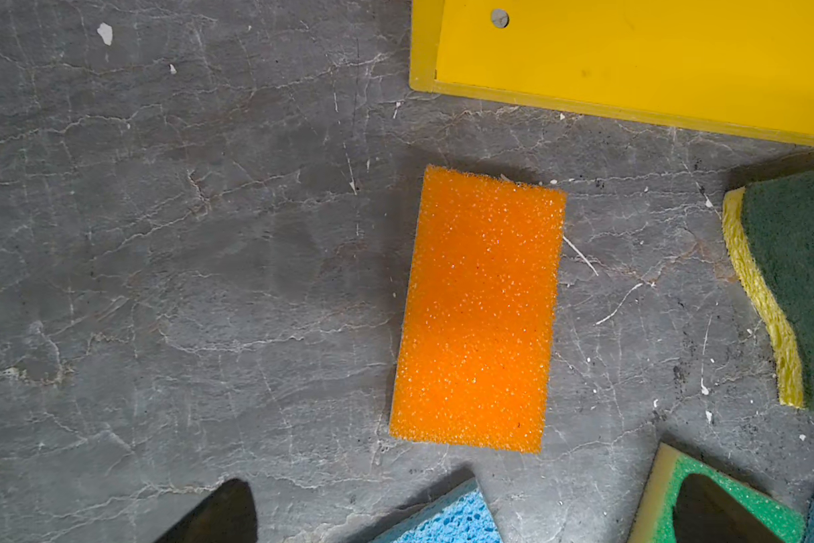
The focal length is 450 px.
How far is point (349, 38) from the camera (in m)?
0.232
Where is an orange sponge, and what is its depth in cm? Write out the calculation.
Location: (478, 310)
Edge pixels: (407, 302), (554, 318)
Size in the image = sqrt((554 - 407)**2 + (318 - 302)**2) = 148 px
Actual size ~ 6.8 cm
Depth = focal length * actual size / size in the image = 450 * 6.8 / 148 = 20.7 cm
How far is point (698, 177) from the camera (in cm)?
25.0
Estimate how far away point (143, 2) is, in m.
0.220
